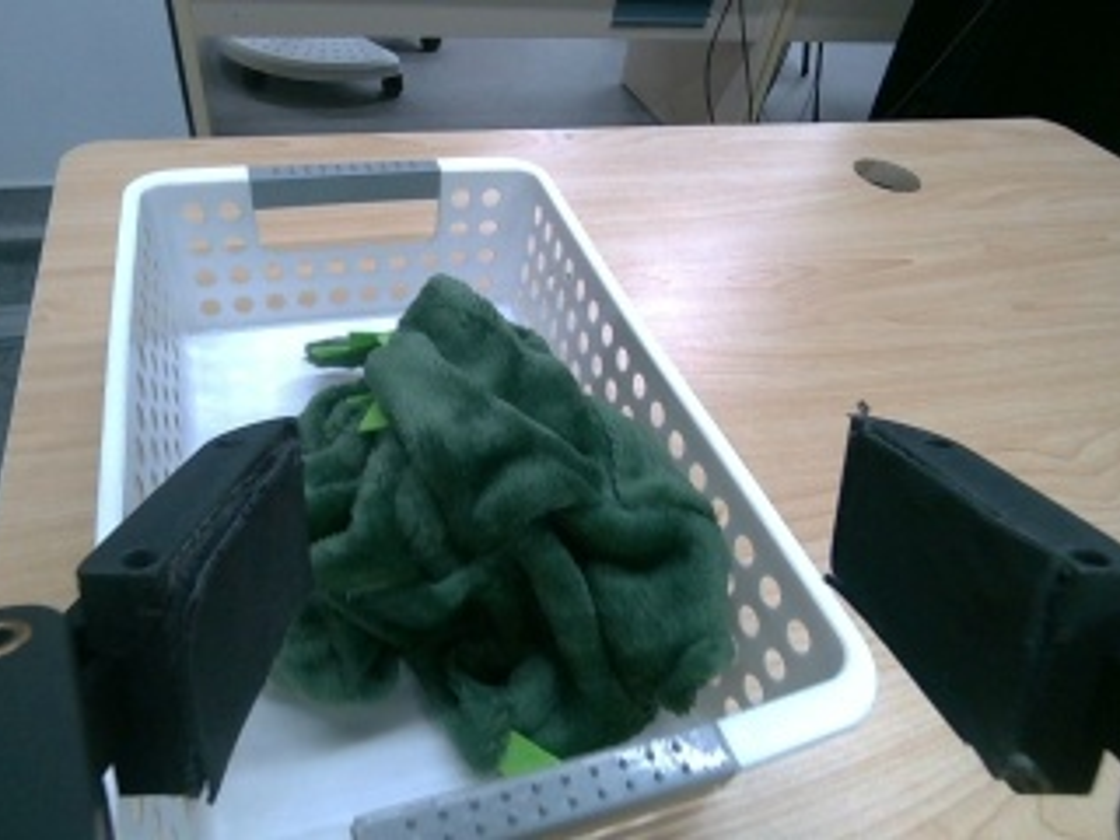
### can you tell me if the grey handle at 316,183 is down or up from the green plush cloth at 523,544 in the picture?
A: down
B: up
B

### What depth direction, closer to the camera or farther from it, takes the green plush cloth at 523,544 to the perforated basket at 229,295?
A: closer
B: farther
B

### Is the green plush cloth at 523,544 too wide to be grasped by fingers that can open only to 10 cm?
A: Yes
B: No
A

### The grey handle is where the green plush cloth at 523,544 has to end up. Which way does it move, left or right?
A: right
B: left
B

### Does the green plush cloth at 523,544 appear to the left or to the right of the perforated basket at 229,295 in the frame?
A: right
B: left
A

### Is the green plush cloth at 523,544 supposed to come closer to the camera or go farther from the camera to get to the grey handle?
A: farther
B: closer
A

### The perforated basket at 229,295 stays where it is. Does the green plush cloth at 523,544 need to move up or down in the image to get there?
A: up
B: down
A

